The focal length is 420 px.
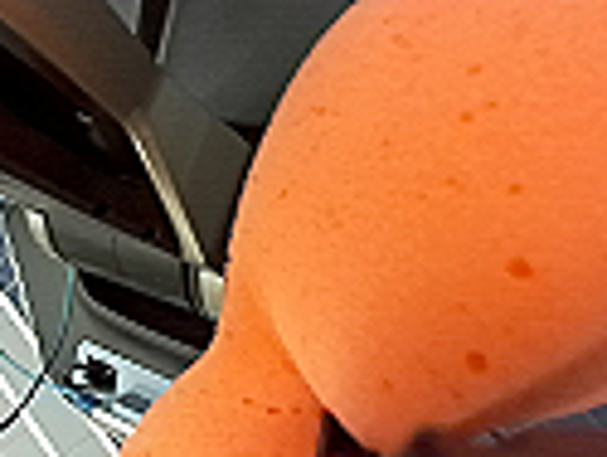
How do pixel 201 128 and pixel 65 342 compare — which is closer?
pixel 201 128

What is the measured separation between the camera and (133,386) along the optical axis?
15.66 inches

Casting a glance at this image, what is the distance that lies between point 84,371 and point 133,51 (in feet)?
1.163

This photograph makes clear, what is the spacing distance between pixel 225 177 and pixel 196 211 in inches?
1.04

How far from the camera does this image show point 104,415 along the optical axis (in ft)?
1.243

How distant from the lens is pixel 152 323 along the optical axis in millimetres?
367

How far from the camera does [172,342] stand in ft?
1.144

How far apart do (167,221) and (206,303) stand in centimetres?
7.1

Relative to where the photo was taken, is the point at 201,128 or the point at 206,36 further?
the point at 206,36

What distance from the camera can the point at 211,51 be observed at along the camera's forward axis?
379 millimetres

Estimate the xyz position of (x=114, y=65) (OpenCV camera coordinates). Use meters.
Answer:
(-0.076, -0.065, 0.168)

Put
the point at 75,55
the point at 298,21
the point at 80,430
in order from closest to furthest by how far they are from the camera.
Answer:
the point at 75,55 → the point at 298,21 → the point at 80,430

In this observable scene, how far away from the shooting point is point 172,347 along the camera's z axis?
1.148ft

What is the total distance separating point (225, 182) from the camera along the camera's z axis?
0.233 meters

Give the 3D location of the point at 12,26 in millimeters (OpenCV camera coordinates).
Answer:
(-92, -64, 132)

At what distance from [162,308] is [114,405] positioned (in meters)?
0.097

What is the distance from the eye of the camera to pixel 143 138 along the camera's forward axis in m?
0.188

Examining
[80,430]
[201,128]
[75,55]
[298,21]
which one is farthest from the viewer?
[80,430]

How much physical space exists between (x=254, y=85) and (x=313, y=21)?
6.9cm

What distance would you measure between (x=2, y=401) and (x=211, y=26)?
38.86 inches

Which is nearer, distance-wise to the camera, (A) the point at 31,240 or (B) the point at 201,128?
(B) the point at 201,128

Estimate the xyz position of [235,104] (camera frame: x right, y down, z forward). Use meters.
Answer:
(-0.060, -0.108, 0.371)

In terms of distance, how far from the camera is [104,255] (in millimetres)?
290
